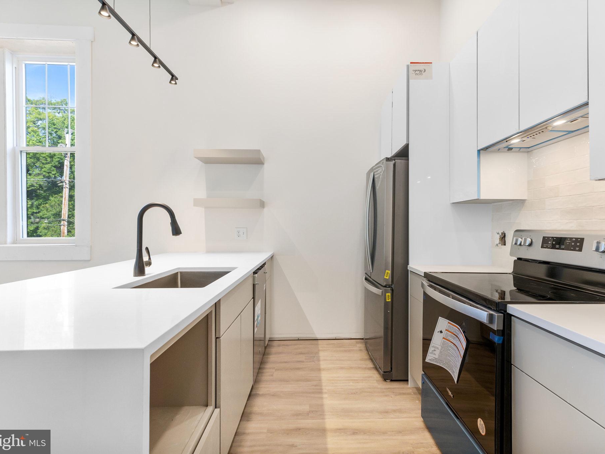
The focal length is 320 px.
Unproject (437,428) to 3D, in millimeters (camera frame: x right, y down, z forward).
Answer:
(664, 986, 1537)

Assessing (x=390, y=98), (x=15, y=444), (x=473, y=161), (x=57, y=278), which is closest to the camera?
(x=15, y=444)

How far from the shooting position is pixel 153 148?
3.15m

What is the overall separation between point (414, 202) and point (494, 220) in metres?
0.60

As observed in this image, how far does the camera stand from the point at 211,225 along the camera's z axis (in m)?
3.13

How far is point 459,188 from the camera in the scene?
210 cm

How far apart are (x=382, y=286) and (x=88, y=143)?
9.81 feet

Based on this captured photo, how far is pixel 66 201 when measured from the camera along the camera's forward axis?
128 inches

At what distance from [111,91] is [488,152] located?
330 centimetres

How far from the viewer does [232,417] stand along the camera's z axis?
150 cm

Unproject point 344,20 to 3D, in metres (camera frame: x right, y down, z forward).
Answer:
(0.41, -2.00, 3.10)

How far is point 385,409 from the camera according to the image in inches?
74.8

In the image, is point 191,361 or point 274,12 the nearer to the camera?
point 191,361

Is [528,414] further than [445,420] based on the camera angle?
No

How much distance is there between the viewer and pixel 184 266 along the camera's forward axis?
6.74 ft

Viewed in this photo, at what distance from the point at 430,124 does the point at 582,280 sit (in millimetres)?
1392

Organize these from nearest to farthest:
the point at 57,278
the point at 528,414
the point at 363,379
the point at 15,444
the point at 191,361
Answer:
the point at 15,444
the point at 528,414
the point at 191,361
the point at 57,278
the point at 363,379

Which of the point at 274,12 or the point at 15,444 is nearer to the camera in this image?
the point at 15,444

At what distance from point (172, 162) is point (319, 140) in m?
1.44

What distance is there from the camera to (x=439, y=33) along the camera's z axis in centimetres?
308

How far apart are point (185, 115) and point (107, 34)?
1.04m

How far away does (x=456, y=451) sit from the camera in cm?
135

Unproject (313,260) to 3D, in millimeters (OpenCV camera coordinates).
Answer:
(110, 325, 3104)
